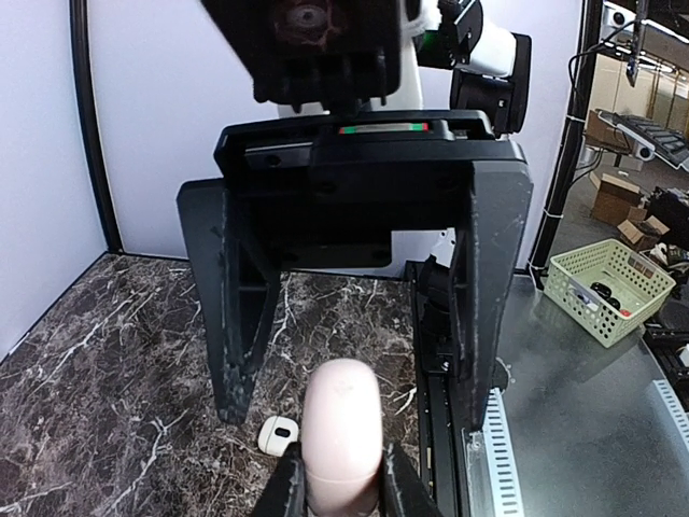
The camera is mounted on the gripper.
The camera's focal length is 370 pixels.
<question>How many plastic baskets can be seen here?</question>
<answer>There is one plastic basket.</answer>
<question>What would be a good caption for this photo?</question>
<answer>A black robotic gripper faces the camera above a dark marble-patterned surface, with a rounded pale pink object in front.</answer>
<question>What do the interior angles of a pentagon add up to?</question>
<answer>The interior angles of a pentagon add up to 540 degrees.</answer>
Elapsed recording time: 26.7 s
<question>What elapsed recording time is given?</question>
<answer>26.7 seconds</answer>
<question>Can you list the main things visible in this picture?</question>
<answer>There are black robot grippers, a rounded pale pink object, a small white object, a plastic basket, cardboard boxes and a dark marble-patterned surface.</answer>
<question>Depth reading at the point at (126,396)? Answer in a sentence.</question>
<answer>It's about 0.453 meters away.</answer>
